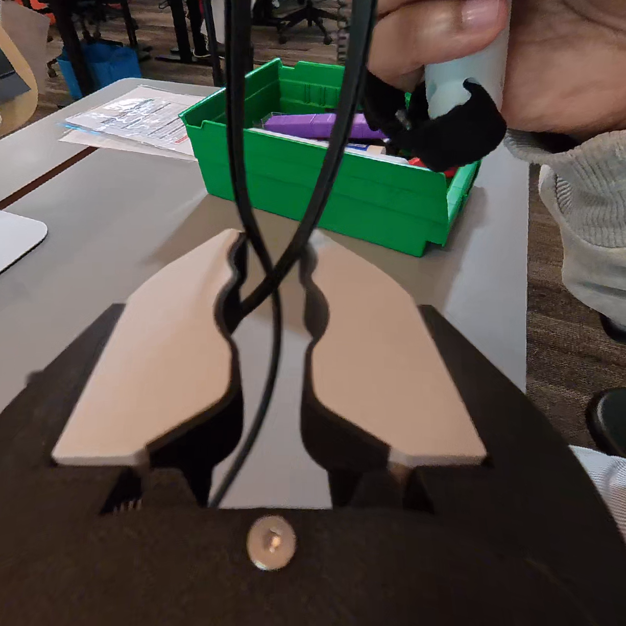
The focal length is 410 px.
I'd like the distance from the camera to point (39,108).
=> 234.8cm from the camera.
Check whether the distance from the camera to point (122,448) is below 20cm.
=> yes
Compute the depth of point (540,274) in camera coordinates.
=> 144.4cm, roughly.
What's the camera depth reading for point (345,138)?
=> The depth is 9.3cm.
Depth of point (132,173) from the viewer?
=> Estimated at 51.5cm.
